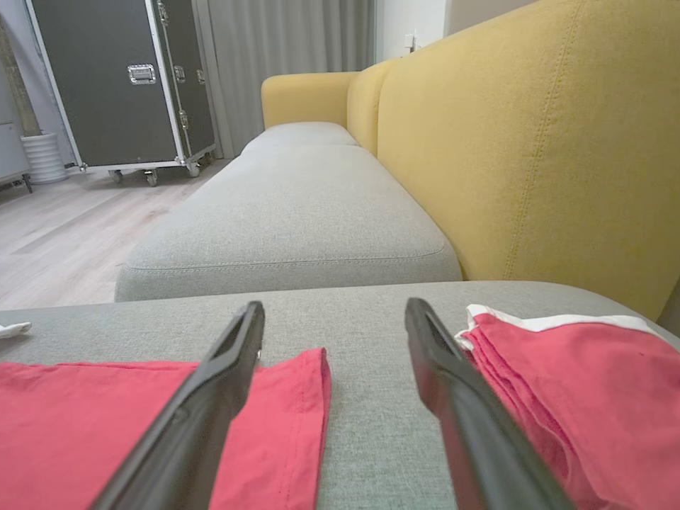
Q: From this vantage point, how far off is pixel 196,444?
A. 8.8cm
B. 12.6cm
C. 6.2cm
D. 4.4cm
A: C. 6.2cm
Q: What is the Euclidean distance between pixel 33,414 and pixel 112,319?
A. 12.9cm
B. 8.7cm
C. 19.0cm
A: A. 12.9cm
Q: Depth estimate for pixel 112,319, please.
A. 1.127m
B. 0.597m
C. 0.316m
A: C. 0.316m
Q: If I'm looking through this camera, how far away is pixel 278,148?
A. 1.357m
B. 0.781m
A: A. 1.357m
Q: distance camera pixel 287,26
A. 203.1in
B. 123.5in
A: B. 123.5in
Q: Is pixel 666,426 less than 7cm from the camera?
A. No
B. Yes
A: A. No
